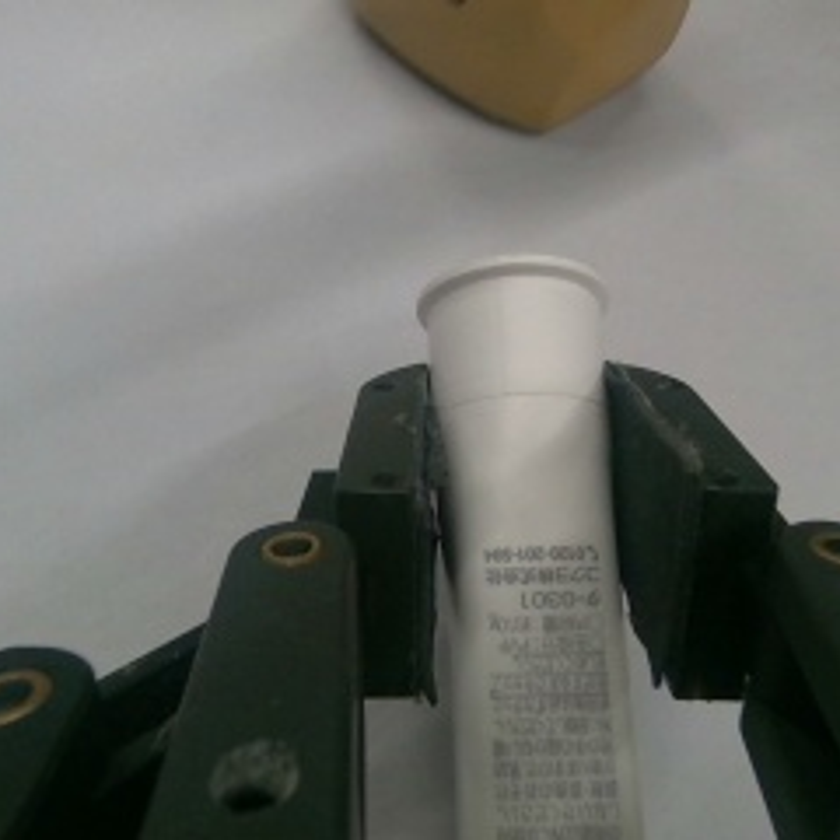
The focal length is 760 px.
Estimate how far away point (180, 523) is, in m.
0.116
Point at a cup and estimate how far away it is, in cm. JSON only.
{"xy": [523, 64], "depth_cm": 16.0}
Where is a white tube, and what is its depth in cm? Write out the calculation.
Position in the image: (523, 509)
Opposite edges: (456, 562), (614, 551)
Span in pixels = sqrt((614 - 456)^2 + (562 - 551)^2) = 158 px
Physical span ≈ 1.9 cm
Depth = focal length * physical span / span in pixels = 760 * 1.9 / 158 = 9.1 cm
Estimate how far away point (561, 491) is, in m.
0.091
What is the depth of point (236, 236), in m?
0.148
